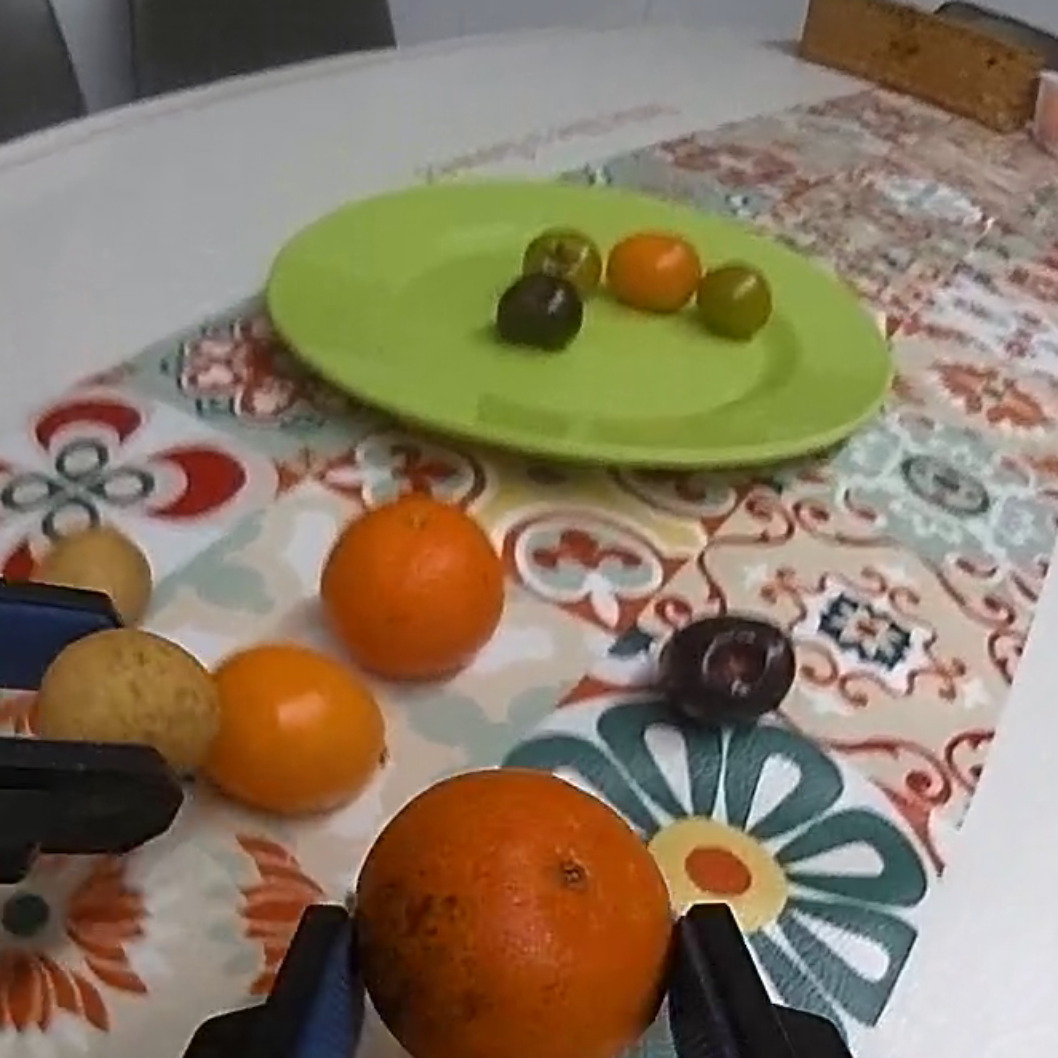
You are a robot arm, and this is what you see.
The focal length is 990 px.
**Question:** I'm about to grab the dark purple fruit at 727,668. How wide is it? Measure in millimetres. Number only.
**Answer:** 30

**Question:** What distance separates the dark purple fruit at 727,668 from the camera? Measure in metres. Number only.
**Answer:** 0.20

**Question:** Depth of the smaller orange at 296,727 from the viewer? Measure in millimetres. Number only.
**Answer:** 178

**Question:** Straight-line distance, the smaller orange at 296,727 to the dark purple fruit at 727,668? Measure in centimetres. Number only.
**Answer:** 9

